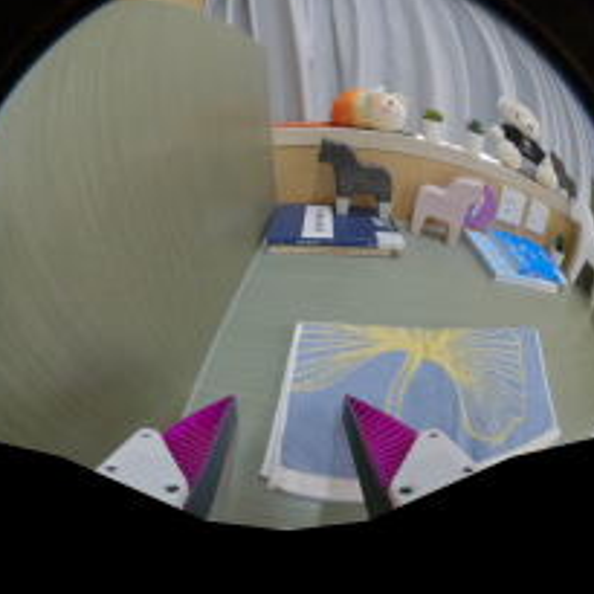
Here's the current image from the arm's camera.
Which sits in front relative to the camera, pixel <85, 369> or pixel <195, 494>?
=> It looks like pixel <195, 494> is nearer.
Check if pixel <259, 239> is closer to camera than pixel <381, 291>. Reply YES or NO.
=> NO
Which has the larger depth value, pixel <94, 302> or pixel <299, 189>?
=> Pixel <299, 189> is the more distant one.
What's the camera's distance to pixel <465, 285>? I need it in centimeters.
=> Somewhere near 35.2 cm.
